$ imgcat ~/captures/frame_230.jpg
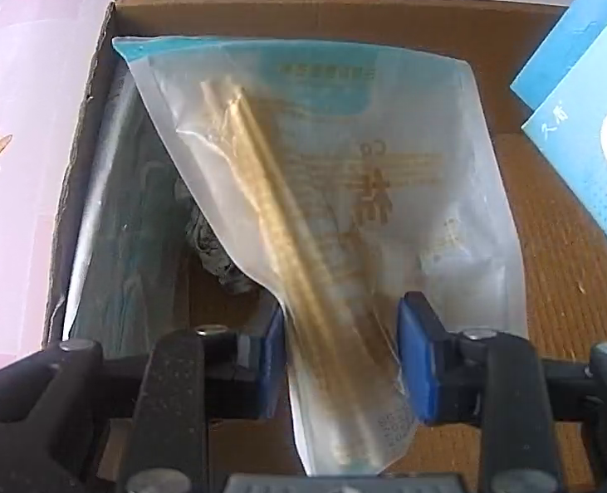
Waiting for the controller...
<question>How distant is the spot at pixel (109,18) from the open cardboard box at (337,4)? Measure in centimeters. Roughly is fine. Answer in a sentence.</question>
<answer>The real-world distance between the open cardboard box at (337,4) and the spot at pixel (109,18) is approximately 13 centimetres.</answer>
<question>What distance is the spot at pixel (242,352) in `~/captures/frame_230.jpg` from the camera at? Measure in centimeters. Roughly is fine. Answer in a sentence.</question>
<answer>The spot at pixel (242,352) in `~/captures/frame_230.jpg` appears at a camera distance of 11 centimetres.</answer>
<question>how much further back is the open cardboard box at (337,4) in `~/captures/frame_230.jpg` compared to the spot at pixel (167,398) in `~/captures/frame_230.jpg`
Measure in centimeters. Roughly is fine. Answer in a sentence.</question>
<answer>The extra depth of the open cardboard box at (337,4) in `~/captures/frame_230.jpg` over the spot at pixel (167,398) in `~/captures/frame_230.jpg` is 26 centimetres.</answer>
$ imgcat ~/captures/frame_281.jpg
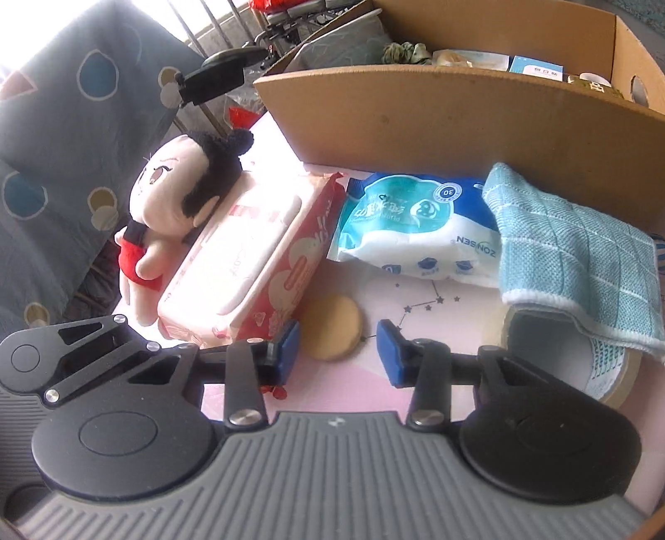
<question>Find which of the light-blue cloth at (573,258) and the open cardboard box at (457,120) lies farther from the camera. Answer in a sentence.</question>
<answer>In terms of distance to the camera, between the light-blue cloth at (573,258) and the open cardboard box at (457,120) the larger belongs to the open cardboard box.</answer>
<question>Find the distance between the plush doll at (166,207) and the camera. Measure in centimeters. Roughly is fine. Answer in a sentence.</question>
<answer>Relative to the camera, the plush doll at (166,207) sits at a depth of 28 centimetres.</answer>
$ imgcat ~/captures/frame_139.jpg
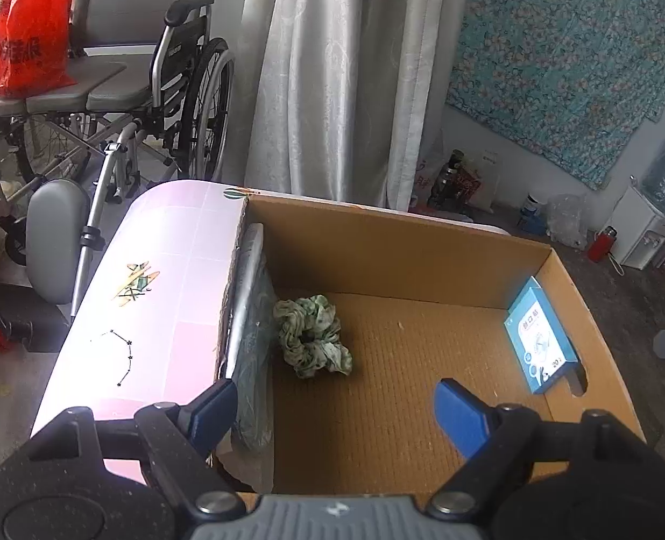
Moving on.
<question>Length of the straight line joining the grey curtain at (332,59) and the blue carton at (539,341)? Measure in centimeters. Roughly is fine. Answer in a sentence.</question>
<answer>The straight-line distance between the grey curtain at (332,59) and the blue carton at (539,341) is 63 centimetres.</answer>
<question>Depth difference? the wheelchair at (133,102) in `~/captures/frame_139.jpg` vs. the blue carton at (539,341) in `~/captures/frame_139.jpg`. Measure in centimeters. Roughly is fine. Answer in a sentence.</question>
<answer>The extra depth of the wheelchair at (133,102) in `~/captures/frame_139.jpg` over the blue carton at (539,341) in `~/captures/frame_139.jpg` is 29 centimetres.</answer>
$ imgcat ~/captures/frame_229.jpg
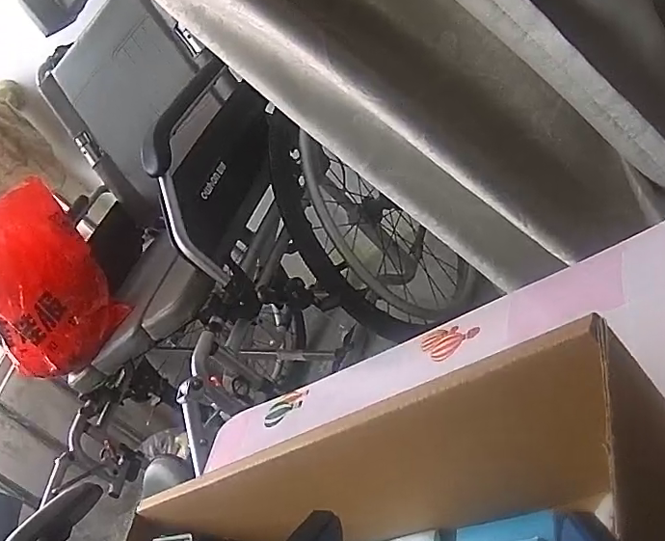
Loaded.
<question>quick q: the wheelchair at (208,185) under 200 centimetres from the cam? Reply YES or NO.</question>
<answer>YES.</answer>
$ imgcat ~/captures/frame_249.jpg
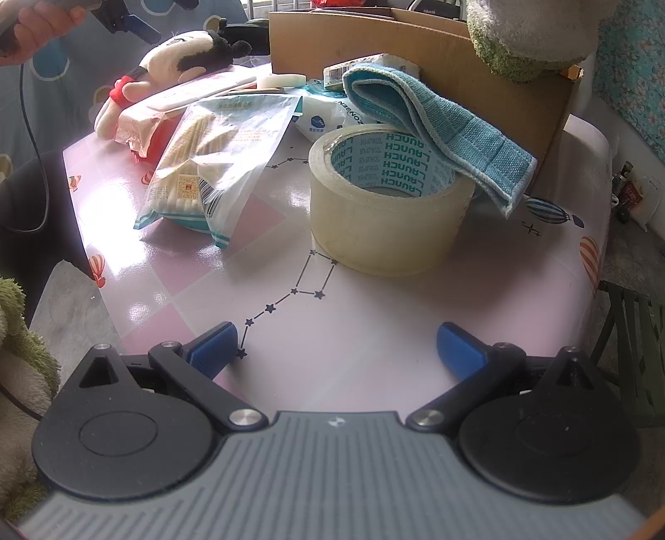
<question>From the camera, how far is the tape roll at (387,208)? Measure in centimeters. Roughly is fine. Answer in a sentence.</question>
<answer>Seen from the camera, the tape roll at (387,208) lies at a depth of 16 centimetres.</answer>
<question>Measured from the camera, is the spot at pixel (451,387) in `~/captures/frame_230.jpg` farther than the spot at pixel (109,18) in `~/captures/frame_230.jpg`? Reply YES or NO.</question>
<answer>NO.</answer>
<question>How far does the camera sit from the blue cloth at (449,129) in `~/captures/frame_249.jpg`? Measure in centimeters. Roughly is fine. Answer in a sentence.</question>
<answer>The picture puts the blue cloth at (449,129) in `~/captures/frame_249.jpg` at a depth of 18 centimetres.</answer>
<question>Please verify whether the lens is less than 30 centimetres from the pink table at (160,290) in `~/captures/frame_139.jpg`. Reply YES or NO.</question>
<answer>NO.</answer>
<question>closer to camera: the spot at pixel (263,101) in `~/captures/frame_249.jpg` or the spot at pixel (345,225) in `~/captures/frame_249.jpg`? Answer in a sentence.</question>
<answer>Of the spot at pixel (263,101) in `~/captures/frame_249.jpg` and the spot at pixel (345,225) in `~/captures/frame_249.jpg`, the shallower in depth is the spot at pixel (345,225) in `~/captures/frame_249.jpg`.</answer>
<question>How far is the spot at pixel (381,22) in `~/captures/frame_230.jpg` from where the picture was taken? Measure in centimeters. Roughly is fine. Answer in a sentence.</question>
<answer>The z-distance from the camera to the spot at pixel (381,22) in `~/captures/frame_230.jpg` is 35 centimetres.</answer>
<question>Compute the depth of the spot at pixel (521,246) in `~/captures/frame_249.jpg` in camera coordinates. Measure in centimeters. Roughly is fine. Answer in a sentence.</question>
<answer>The distance between the lens and the spot at pixel (521,246) in `~/captures/frame_249.jpg` is 22 centimetres.</answer>
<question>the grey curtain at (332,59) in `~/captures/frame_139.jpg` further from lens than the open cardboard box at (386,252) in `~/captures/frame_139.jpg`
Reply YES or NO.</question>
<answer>YES.</answer>
